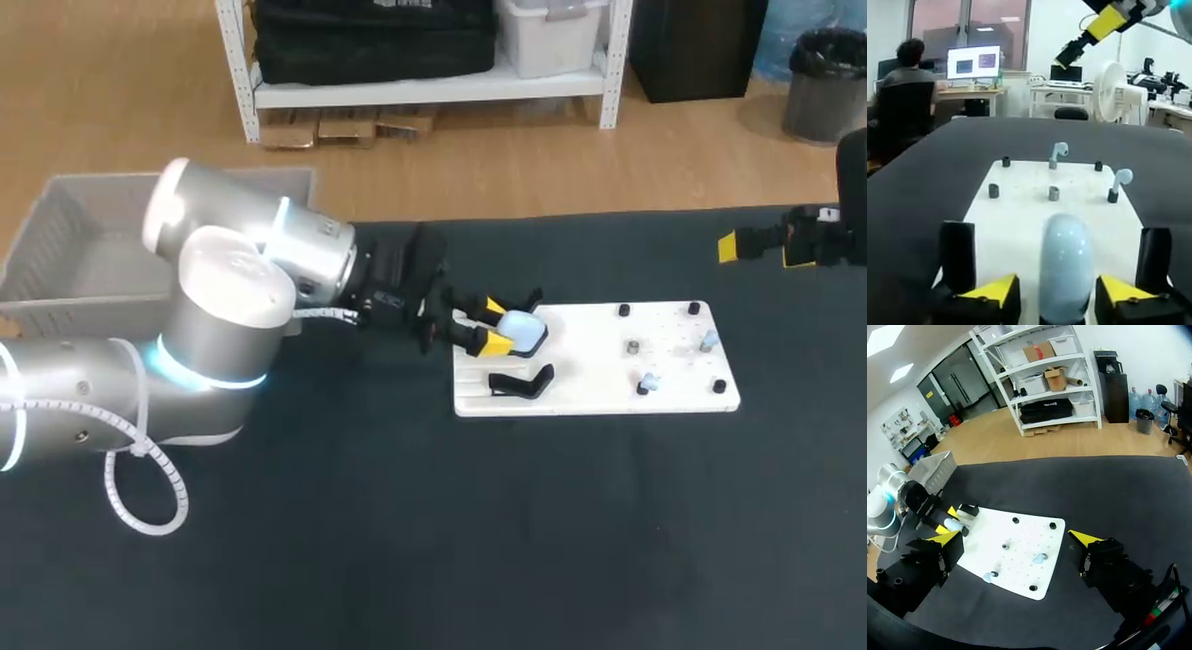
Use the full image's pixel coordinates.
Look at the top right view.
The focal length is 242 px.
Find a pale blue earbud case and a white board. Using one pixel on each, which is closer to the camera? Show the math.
Pale blue earbud case: pixel (1065, 254), depth ≈ 9.2 cm
White board: pixel (1016, 187), depth ≈ 25.8 cm
Compare the depths: 9.2 < 25.8
Closer to the camera: pale blue earbud case
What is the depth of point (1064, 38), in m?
2.402
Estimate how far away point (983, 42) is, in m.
2.469
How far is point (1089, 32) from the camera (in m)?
0.229
